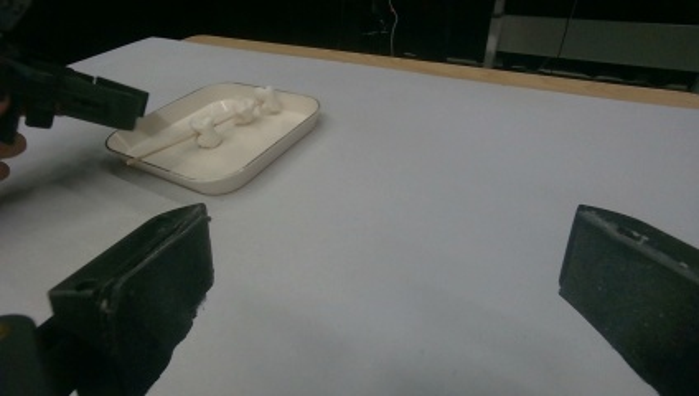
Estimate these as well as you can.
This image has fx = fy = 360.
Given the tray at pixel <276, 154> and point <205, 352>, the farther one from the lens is the tray at pixel <276, 154>.
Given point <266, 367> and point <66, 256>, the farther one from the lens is point <66, 256>.
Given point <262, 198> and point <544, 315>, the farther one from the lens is point <262, 198>.
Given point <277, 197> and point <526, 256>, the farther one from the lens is point <277, 197>.
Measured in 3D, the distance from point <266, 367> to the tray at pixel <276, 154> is 0.17 meters.
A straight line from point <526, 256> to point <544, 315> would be 0.04 meters long.
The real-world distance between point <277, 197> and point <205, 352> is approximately 0.12 meters.
